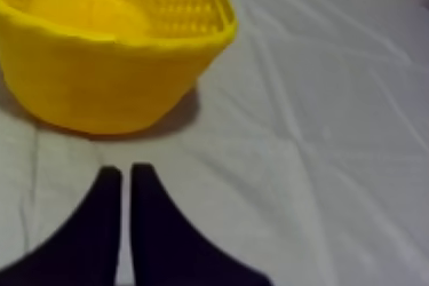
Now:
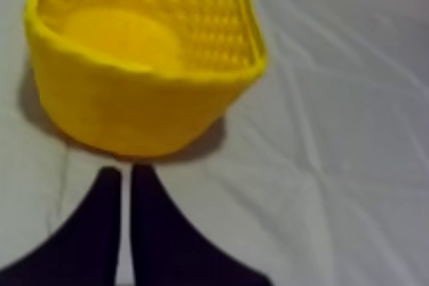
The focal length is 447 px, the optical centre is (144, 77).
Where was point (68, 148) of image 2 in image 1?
[37, 130]
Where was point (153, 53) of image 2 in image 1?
[121, 31]
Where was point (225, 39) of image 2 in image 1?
[193, 10]
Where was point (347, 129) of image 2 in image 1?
[325, 97]
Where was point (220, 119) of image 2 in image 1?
[192, 91]
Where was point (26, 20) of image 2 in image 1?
out of view
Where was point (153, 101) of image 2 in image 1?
[120, 72]
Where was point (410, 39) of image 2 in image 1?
[383, 7]
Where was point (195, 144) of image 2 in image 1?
[169, 119]
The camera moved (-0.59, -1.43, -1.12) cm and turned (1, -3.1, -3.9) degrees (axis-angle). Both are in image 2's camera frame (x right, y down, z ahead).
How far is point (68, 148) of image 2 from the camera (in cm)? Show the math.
Same point in image 1: (37, 130)
Lens distortion: small
Without the rotation = (37, 130) rotated by (-1, 3.1, 3.9) degrees = (58, 131)
Shift in y = 131 - 148 = -17 px
Pixels from centre = 131 - 77 = 54 px
Depth = (focal length * move down - pixels from centre * move ahead) / shift = (447 * (-1.43) - 54 * (-1.12)) / (-17) = (-639.21 - (-60.48)) / (-17) = -578.73 / (-17) = 34.0 cm
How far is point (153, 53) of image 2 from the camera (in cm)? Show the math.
Same point in image 1: (121, 31)
Lens distortion: small
Without the rotation = (121, 31) rotated by (-1, 3.1, 3.9) degrees = (148, 38)
Shift in y = 38 - 53 = -15 px
Pixels from centre = 38 - 77 = -39 px
Depth = (focal length * move down - pixels from centre * move ahead) / shift = (447 * (-1.43) - (-39) * (-1.12)) / (-15) = (-639.21 - 43.68) / (-15) = -682.89 / (-15) = 45.5 cm
